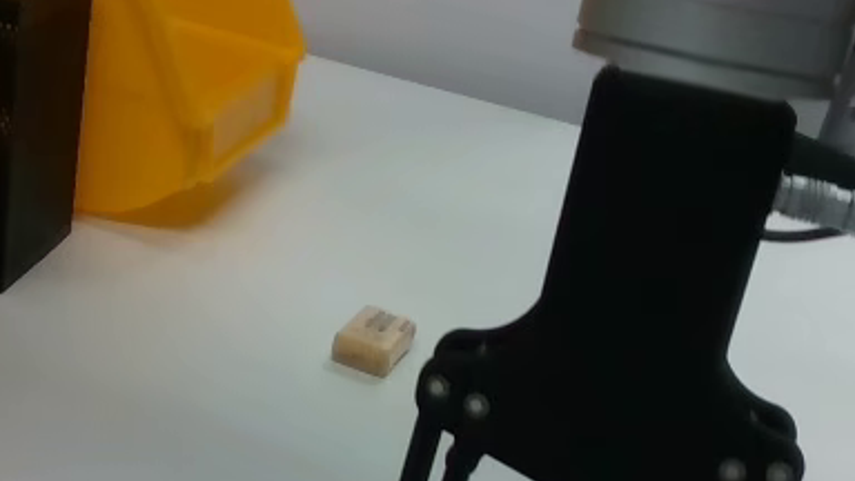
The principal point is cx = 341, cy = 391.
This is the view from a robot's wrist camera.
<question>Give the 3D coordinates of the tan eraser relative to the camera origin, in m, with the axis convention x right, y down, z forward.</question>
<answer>(0.012, -0.018, 0.496)</answer>
